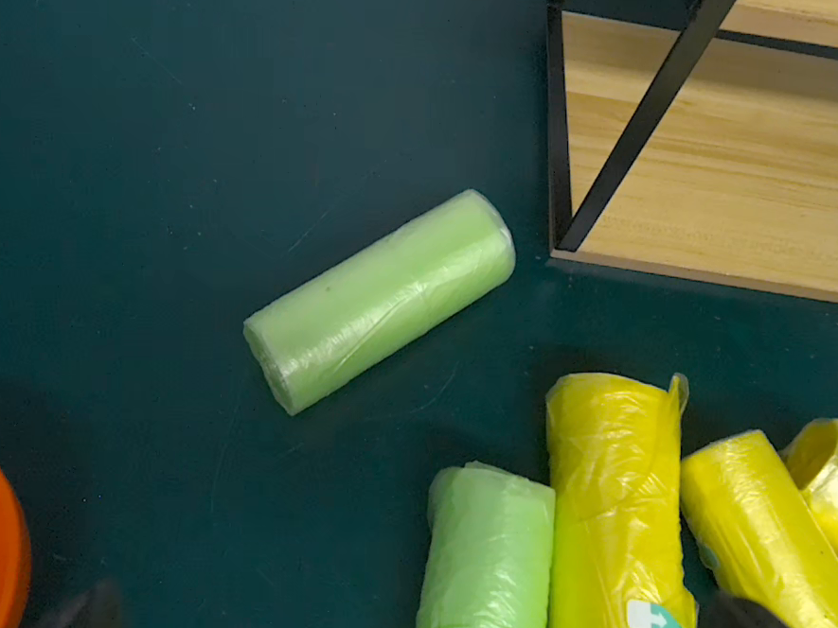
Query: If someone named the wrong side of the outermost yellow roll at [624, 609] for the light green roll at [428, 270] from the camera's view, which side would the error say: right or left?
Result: right
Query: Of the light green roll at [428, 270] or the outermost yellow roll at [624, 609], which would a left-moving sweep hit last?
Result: the light green roll
